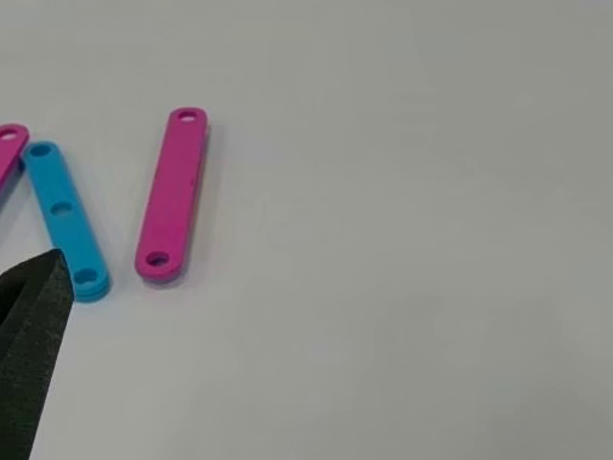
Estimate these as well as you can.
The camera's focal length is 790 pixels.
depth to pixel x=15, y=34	0.514 metres
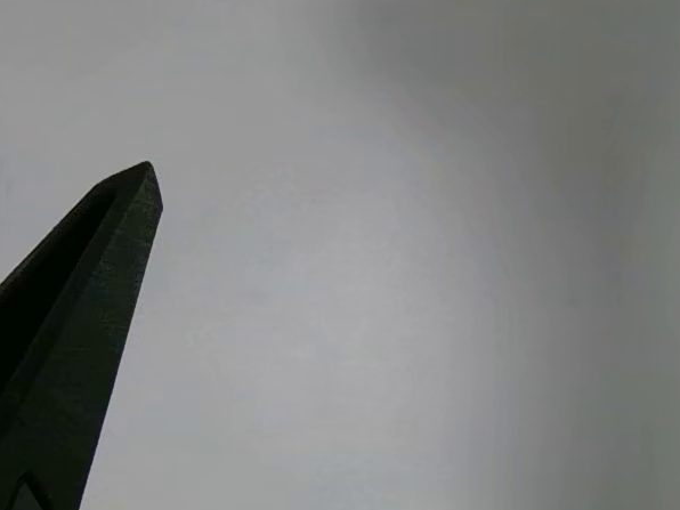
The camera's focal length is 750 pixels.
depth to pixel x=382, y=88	0.273 metres
